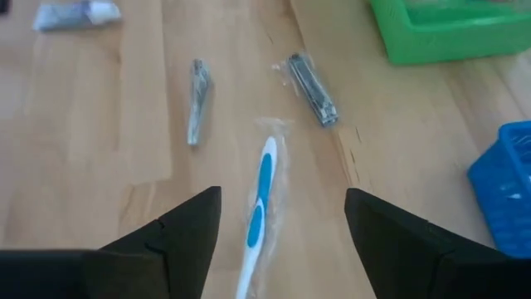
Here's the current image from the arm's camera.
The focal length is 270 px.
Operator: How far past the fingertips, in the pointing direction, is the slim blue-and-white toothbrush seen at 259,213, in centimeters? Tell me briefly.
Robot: Still 7.4 centimeters.
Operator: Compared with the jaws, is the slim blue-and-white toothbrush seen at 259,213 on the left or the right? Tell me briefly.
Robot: Hmm, left.
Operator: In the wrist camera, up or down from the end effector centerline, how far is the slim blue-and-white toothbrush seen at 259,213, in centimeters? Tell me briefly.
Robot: Estimate: 5.8 centimeters down.
